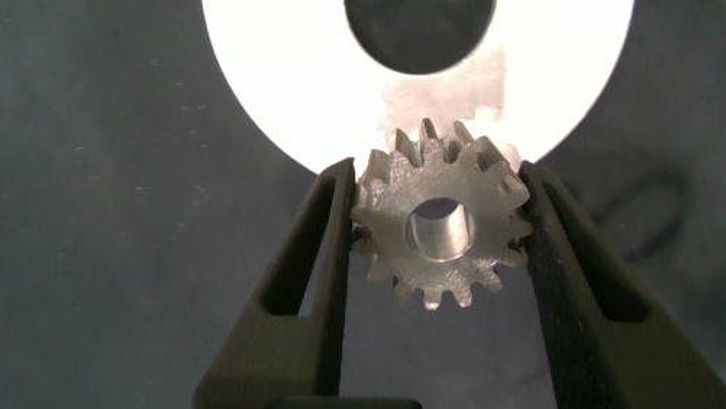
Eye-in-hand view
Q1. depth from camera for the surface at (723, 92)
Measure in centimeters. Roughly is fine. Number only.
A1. 16

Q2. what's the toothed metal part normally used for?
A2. transmitting rotation between machine parts

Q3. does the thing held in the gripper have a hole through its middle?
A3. yes, it does

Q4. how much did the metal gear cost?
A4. i can't tell its price from the photo.

